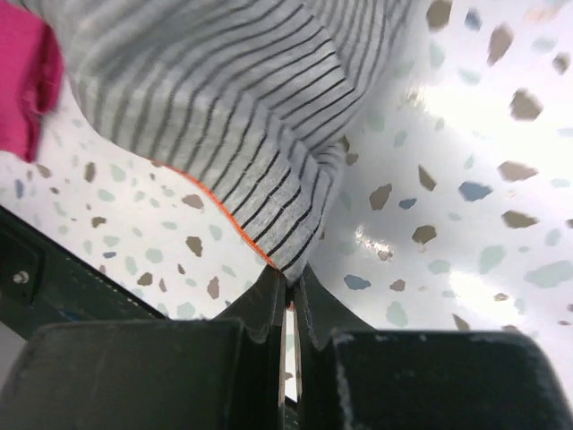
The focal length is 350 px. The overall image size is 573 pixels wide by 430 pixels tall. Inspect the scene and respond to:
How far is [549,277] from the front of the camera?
22.2 centimetres

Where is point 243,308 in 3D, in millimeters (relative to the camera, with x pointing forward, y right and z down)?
(89, -13, 22)

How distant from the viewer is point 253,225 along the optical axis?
0.414 feet

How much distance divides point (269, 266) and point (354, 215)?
140 millimetres

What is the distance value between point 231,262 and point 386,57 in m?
0.19

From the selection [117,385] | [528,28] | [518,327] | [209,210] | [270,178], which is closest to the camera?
[117,385]

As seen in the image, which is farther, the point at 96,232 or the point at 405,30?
the point at 96,232

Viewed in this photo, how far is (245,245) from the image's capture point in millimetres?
289

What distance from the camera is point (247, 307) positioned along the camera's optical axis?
8.9 centimetres

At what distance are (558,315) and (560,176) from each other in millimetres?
90

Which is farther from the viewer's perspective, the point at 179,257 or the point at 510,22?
the point at 179,257

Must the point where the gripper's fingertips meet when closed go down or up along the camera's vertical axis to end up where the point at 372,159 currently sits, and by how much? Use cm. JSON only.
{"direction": "up", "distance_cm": 6.1}

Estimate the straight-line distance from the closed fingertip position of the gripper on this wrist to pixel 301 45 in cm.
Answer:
10.1

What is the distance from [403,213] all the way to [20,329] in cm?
43.4

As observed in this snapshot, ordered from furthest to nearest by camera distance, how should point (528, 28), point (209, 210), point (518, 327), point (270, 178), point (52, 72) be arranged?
point (52, 72) → point (209, 210) → point (518, 327) → point (528, 28) → point (270, 178)

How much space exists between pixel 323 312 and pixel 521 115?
201mm

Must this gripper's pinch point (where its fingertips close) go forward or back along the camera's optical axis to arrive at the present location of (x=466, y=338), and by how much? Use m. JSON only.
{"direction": "back", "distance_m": 0.116}

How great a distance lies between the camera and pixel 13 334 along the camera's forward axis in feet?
1.32

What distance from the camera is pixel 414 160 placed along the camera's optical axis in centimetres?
23.6

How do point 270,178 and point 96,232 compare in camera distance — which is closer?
point 270,178

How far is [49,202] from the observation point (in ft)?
1.16

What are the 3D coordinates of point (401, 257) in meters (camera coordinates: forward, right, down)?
(0.250, 0.077, 0.026)

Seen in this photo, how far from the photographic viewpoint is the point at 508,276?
0.753 feet

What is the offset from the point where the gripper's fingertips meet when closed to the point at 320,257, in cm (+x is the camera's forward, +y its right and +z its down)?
(12.0, 2.2, 1.0)

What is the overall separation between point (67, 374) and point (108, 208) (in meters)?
0.34

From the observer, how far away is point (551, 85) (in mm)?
204

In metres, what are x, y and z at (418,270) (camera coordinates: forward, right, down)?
(0.248, 0.088, 0.036)
